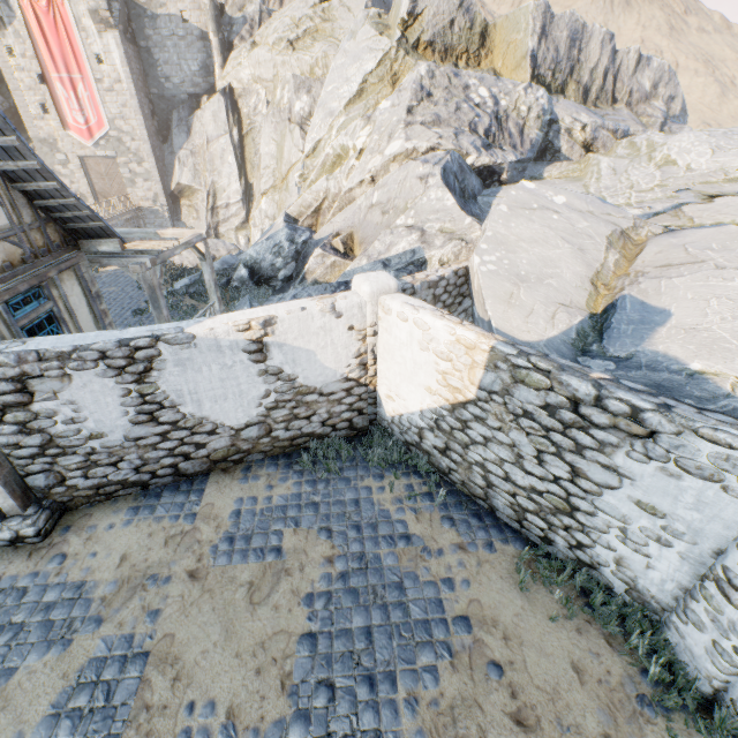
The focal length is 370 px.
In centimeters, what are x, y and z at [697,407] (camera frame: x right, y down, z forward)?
(335, 40, 377)

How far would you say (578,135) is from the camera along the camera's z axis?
57.5 ft

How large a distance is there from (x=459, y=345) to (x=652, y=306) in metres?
2.85

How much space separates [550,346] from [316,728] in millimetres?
5658

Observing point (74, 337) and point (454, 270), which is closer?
point (74, 337)

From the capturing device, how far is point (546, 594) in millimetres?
5082

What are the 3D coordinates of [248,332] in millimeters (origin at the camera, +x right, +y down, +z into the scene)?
(-1922, -579, 5887)

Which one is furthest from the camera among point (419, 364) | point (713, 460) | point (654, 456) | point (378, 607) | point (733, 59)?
point (733, 59)

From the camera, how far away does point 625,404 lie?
3998 millimetres

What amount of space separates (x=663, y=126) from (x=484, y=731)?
29.3m

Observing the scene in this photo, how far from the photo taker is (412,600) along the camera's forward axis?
16.5 feet

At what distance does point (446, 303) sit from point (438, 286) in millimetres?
621

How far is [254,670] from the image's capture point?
4.39 meters

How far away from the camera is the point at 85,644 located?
4.64m

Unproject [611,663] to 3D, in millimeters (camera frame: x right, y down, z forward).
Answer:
(2904, 3524, 4414)

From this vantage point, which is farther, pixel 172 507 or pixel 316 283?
pixel 316 283

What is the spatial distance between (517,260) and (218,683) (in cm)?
787

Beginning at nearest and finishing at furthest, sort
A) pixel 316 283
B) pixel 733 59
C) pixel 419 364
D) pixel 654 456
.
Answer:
1. pixel 654 456
2. pixel 419 364
3. pixel 316 283
4. pixel 733 59

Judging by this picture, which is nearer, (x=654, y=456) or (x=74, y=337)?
(x=654, y=456)

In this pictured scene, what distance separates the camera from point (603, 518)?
15.4 feet

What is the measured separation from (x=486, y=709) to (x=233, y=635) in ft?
10.2

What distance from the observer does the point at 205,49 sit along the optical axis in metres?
30.1

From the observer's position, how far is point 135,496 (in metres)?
6.54
